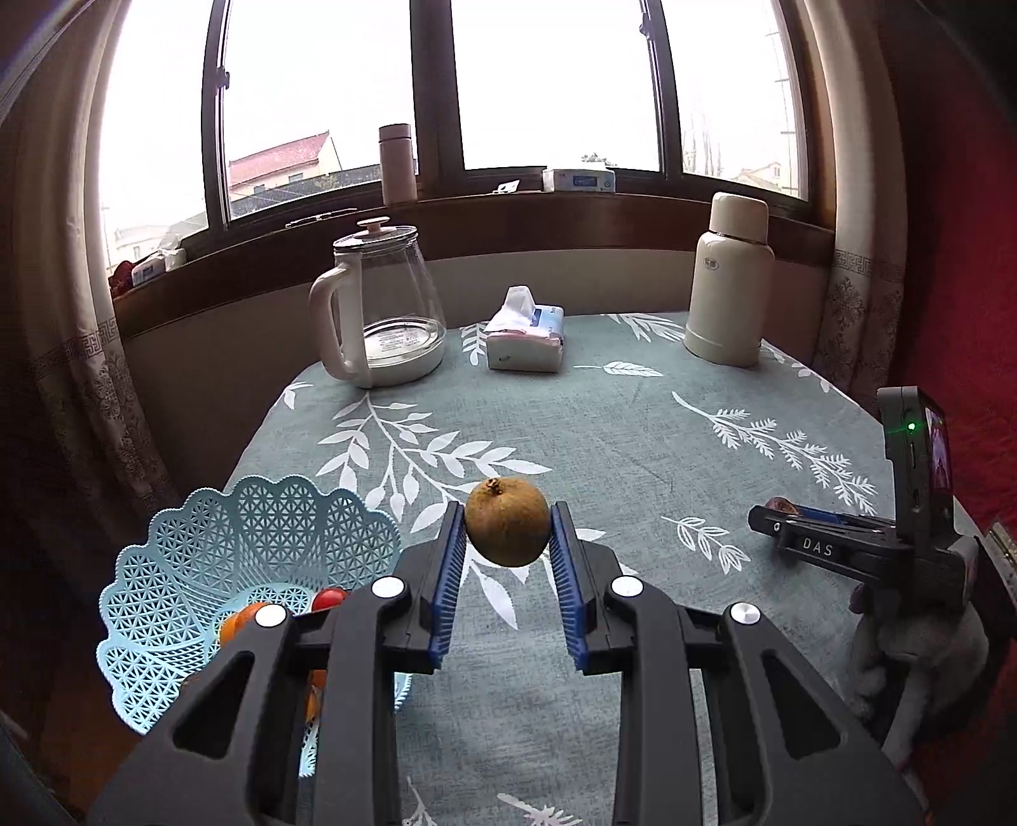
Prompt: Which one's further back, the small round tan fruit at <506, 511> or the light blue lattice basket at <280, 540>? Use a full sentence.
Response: Measured from the camera, the farther of the small round tan fruit at <506, 511> and the light blue lattice basket at <280, 540> is the light blue lattice basket.

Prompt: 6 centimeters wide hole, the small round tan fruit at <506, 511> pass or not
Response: Yes

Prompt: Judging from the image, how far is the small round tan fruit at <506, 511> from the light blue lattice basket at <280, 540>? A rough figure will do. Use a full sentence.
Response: As the crow flies, the small round tan fruit at <506, 511> to the light blue lattice basket at <280, 540> is 22 centimeters.

